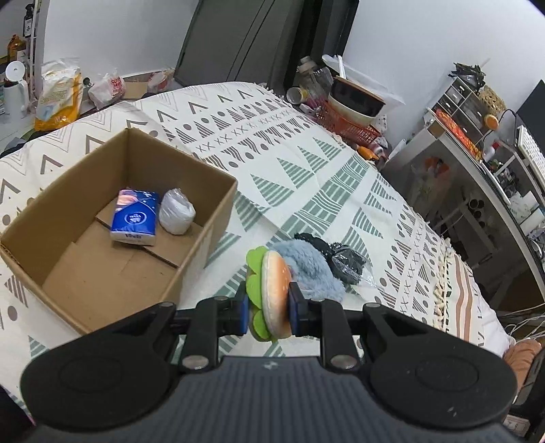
**distance from camera to the plush burger near x=273, y=293? Give it in inches. Just the number.**
4.9

**distance from camera to point x=222, y=56? Give it in inches. Just the number.**
45.6

**distance from camera to the cluttered desk near x=477, y=150? Give it in inches. Just the number.**
23.6

**distance from camera to the blue tissue pack near x=135, y=218? Give it in inches. Just the number.**
9.7

**distance from camera to point x=203, y=193? Give it in inches. Just the number.**
10.6

**distance from camera to the white roll near x=177, y=211? Give it in inches. Just the number.**
10.3

